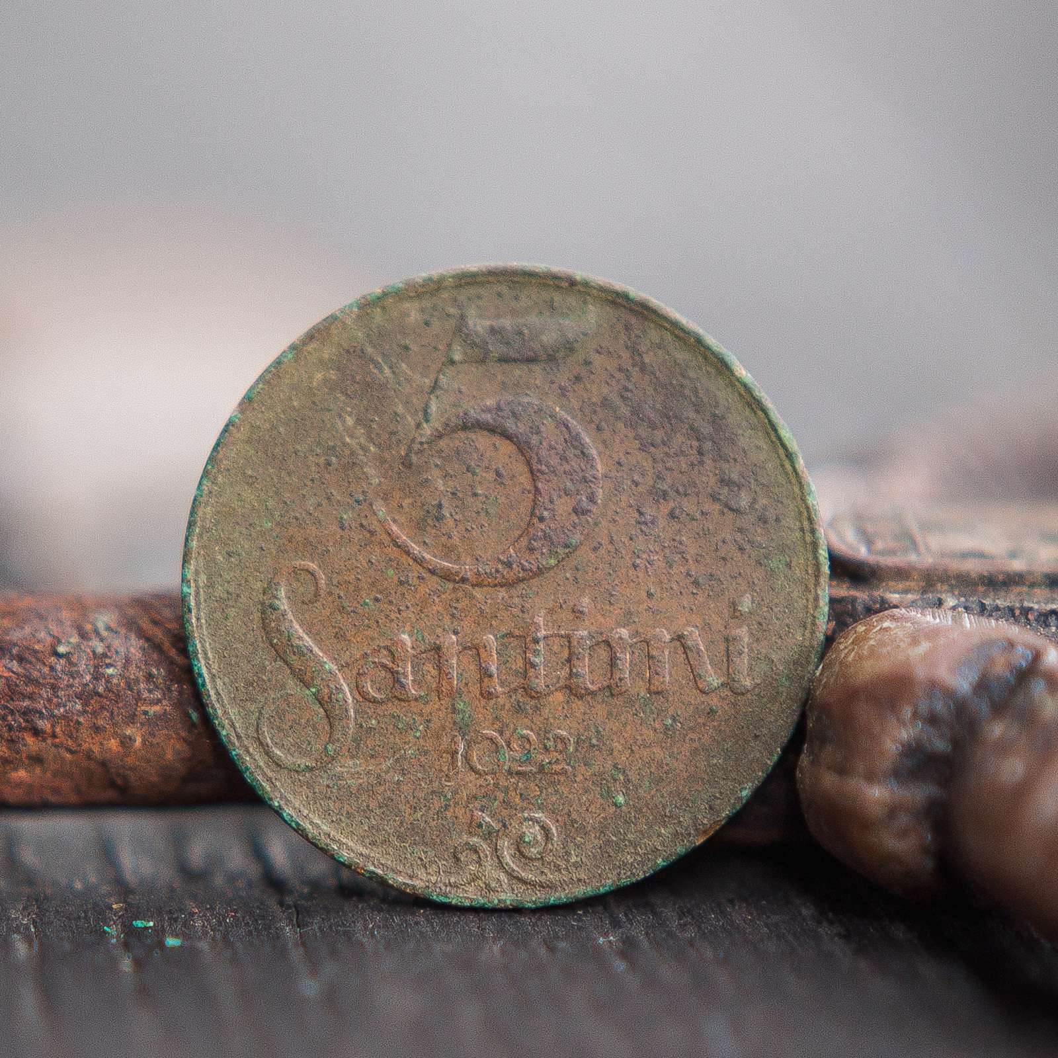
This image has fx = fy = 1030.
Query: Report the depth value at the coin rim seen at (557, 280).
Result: 3.5 centimeters.
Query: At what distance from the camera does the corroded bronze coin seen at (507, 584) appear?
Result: 3.5 centimeters.
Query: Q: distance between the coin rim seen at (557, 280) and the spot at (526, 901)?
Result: 2.1 centimeters.
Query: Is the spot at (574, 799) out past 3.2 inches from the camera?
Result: No.
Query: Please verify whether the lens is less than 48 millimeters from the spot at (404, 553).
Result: Yes.
